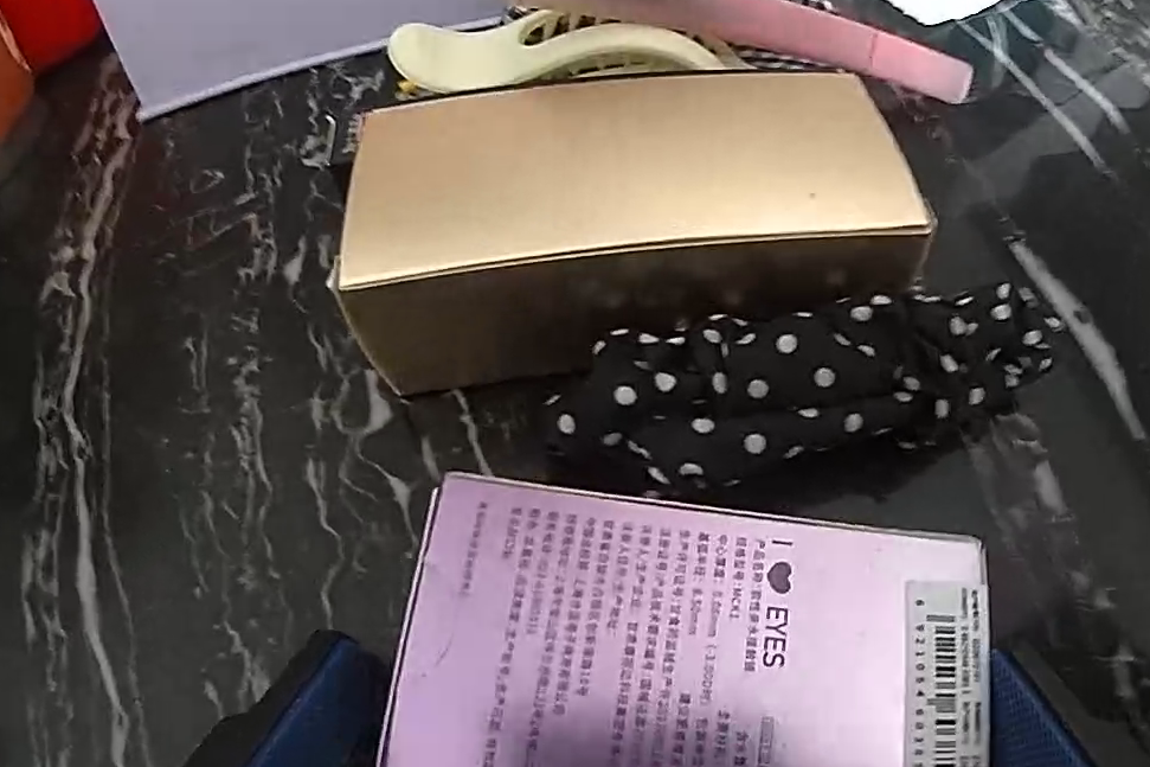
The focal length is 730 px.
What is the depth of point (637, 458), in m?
0.12
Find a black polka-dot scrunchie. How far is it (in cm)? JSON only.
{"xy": [785, 384], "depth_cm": 11.3}
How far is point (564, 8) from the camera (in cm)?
13.2
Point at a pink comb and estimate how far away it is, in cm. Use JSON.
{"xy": [738, 11], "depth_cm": 14.7}
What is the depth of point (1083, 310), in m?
0.16
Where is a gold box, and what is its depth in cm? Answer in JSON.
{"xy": [631, 230], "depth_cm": 11.0}
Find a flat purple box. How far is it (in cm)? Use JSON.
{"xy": [691, 663], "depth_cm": 10.1}
